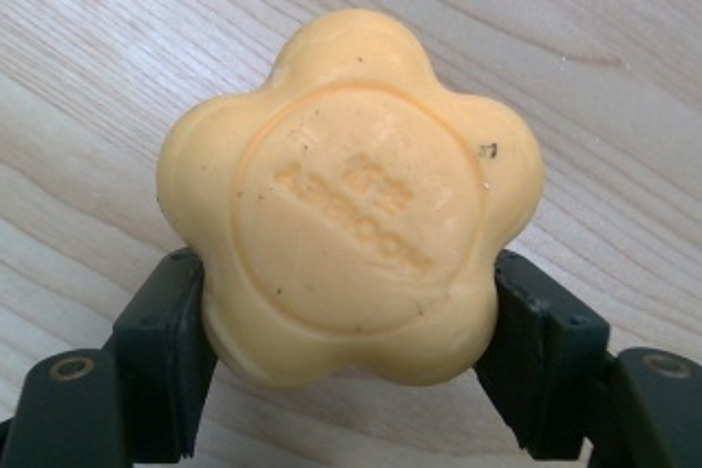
object width the soap @ (349, 179) (meters): 0.058
camera depth of the soap @ (349, 179) (meters): 0.066
